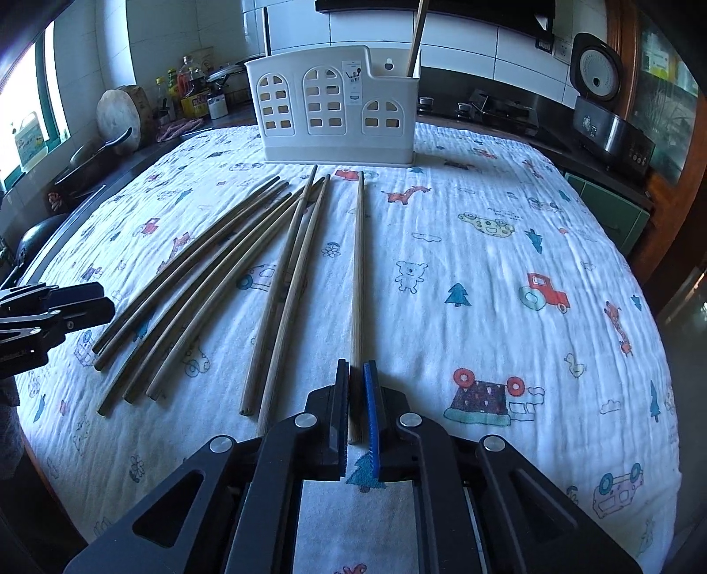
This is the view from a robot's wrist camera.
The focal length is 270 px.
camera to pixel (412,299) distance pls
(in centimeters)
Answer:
15.8 cm
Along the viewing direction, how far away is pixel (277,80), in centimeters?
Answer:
21.8 cm
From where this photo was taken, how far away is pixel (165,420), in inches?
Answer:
4.4 in
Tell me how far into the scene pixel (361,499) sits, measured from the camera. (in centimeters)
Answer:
9.2 cm
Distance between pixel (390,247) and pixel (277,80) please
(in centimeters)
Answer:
23.5 cm
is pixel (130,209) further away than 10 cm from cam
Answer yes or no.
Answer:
yes
